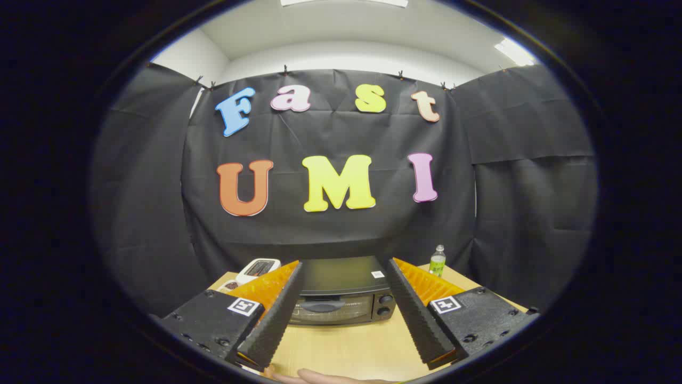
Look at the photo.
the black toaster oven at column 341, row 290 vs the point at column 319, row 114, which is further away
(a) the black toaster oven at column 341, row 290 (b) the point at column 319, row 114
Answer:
b
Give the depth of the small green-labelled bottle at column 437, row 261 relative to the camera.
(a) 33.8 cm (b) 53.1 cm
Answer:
b
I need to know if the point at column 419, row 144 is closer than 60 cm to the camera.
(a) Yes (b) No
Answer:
b
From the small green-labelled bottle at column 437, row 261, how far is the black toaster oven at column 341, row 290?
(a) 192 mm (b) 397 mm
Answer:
b
